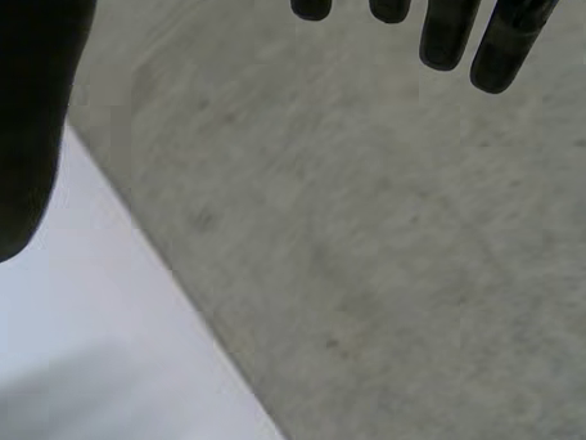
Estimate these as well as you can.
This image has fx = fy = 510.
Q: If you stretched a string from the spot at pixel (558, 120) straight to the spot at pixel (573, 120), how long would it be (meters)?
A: 0.015 m
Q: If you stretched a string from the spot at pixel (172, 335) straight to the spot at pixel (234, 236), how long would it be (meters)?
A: 0.131 m
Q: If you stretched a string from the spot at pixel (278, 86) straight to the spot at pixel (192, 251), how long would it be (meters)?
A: 0.217 m
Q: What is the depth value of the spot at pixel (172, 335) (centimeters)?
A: 52.6 cm
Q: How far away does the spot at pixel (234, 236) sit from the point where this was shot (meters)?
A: 0.589 m
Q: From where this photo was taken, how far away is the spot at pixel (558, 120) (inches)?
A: 20.4 in
